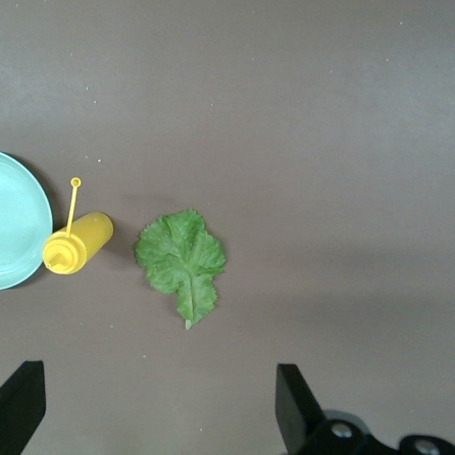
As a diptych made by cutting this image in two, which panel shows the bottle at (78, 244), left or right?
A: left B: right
A: left
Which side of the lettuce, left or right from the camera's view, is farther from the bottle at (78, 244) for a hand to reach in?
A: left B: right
B: right
